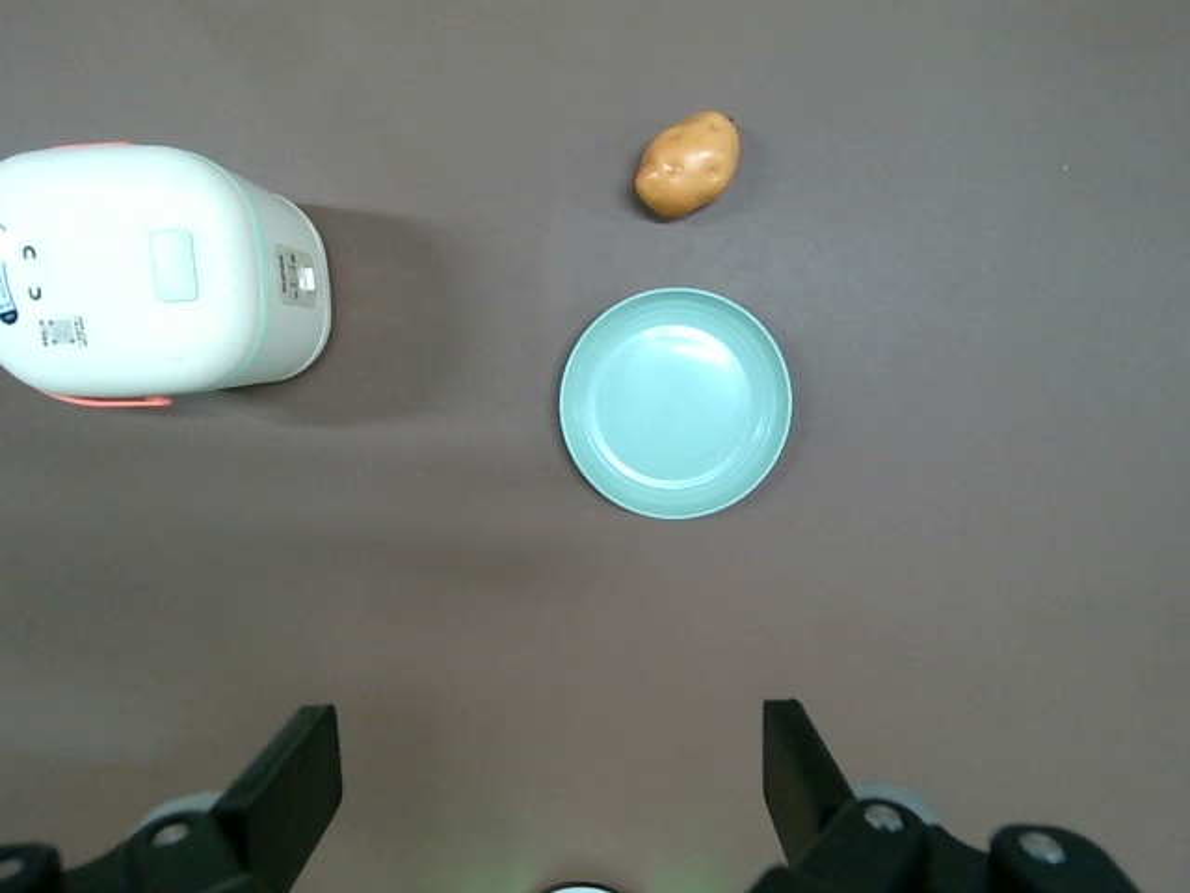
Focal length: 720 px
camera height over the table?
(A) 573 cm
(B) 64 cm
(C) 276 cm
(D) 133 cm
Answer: (B)
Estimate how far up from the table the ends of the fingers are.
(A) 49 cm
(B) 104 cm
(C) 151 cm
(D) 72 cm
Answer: (A)
